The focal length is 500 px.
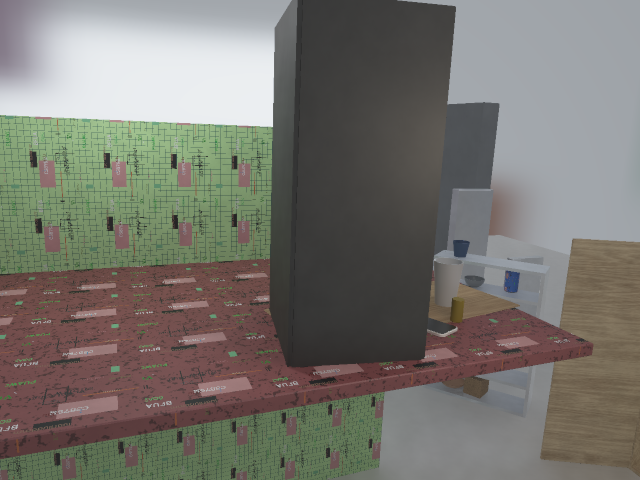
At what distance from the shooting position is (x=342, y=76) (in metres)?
0.825

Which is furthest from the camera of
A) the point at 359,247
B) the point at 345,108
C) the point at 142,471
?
the point at 142,471

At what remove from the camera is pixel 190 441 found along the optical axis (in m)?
1.727

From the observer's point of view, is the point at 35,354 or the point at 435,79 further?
the point at 35,354

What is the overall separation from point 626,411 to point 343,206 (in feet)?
6.157

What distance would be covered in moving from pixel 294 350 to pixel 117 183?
86.0 centimetres

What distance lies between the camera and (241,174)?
1.599 meters

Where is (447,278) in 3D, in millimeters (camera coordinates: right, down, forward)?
(319, 96, 1258)

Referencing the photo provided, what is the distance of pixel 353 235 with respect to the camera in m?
0.888

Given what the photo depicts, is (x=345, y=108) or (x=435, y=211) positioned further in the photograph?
(x=435, y=211)

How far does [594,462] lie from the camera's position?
6.998 feet

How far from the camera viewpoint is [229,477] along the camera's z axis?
1814mm

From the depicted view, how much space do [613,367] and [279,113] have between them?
181.1cm

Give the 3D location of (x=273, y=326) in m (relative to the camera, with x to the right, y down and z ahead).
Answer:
(-0.103, 0.191, 1.109)

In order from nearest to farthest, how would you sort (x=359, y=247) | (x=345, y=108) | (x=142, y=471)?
(x=345, y=108) < (x=359, y=247) < (x=142, y=471)

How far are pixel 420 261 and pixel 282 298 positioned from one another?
0.897 ft

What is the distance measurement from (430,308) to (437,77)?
0.611 m

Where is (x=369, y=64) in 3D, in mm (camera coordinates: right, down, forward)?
(82, -290, 830)

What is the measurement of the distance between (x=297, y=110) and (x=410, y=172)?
226 millimetres

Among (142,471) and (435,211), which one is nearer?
(435,211)

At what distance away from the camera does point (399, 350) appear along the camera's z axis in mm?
957

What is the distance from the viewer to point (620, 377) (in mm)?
2046

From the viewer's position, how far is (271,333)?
1070 mm
